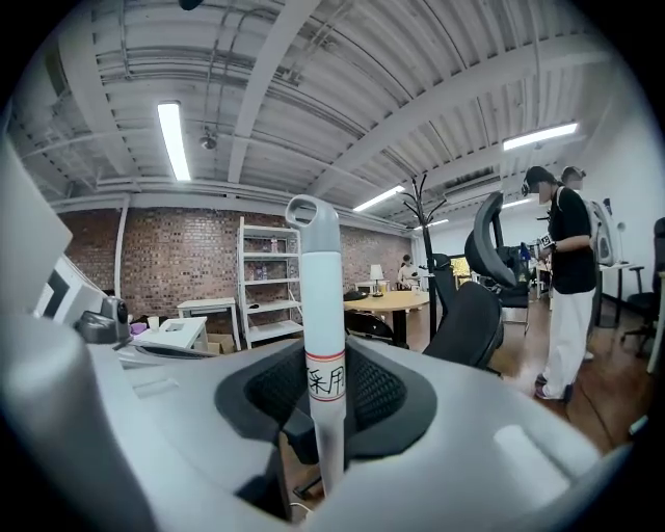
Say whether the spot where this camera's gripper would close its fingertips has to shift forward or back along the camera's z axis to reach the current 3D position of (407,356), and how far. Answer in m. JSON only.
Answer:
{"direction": "back", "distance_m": 0.038}

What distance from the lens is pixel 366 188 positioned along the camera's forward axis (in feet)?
11.261

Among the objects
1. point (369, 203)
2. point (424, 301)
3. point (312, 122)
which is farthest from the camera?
point (369, 203)

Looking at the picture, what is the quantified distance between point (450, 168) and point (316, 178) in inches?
105.82

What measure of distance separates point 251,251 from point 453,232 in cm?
565.1

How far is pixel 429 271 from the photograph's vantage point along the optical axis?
1.030 m

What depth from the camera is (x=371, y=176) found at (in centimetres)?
299.1

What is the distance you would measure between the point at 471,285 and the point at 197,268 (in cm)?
322.6

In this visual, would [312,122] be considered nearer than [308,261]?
No

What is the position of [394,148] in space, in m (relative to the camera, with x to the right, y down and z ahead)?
(1.052, -1.897, 2.151)

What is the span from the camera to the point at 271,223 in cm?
304.7

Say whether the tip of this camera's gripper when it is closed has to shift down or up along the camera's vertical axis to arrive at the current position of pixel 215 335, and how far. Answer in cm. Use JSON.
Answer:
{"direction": "down", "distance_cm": 93.7}

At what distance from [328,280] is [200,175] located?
3540 millimetres

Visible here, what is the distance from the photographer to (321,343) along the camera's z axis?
7.0 cm

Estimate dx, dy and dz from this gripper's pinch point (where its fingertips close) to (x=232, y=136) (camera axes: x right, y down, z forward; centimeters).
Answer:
(-106.6, -142.9, 115.8)

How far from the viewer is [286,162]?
237.8 centimetres

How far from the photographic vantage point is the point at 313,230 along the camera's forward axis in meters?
0.072

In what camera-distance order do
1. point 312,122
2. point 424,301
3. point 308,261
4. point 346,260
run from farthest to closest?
1. point 346,260
2. point 312,122
3. point 424,301
4. point 308,261

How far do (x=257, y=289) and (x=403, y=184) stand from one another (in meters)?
3.873

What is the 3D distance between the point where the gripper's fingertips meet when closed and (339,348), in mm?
38

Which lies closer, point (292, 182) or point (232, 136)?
point (232, 136)

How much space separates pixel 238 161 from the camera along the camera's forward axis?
67.66 inches

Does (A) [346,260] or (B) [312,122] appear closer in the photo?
(B) [312,122]

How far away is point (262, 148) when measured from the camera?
1.959 meters

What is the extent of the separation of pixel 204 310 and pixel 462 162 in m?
4.962

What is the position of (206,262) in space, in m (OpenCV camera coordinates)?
(-2.127, -0.005, 2.273)

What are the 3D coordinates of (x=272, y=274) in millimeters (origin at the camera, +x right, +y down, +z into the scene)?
(-1130, 238, 2949)
